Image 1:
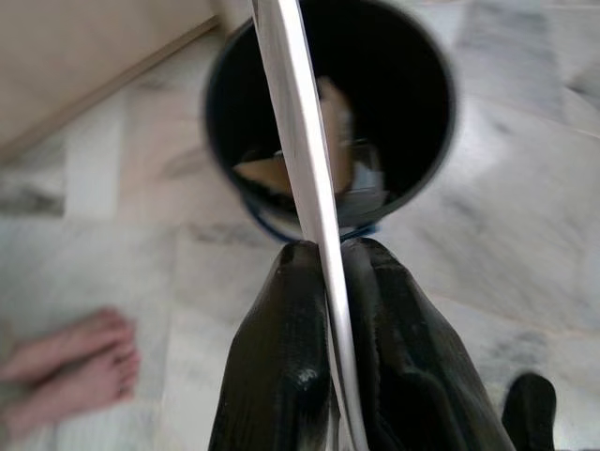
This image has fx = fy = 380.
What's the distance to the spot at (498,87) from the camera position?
70.4 cm.
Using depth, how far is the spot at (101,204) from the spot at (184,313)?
28.2 cm.
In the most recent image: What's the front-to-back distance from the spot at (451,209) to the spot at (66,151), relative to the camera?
14.0 cm.
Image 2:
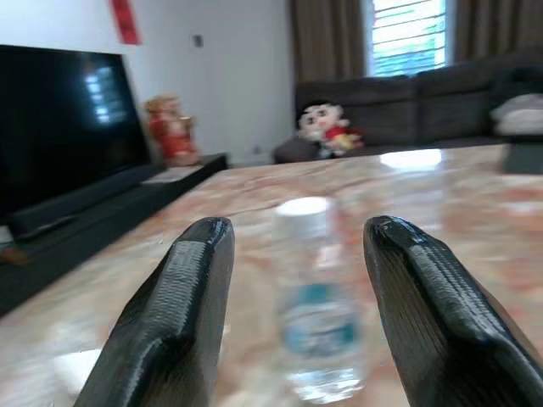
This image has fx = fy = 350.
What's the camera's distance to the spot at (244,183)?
81.5 cm.
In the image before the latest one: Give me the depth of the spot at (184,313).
68.4 cm.
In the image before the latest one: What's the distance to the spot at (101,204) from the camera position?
75.5 cm.
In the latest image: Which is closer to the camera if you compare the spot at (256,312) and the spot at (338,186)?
The spot at (256,312).
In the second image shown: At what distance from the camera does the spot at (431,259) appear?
6.9 cm.
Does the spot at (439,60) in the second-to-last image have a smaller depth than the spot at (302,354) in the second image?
Nope.
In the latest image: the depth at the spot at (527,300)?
28.9 cm.
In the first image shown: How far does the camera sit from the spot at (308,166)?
7.6 cm.
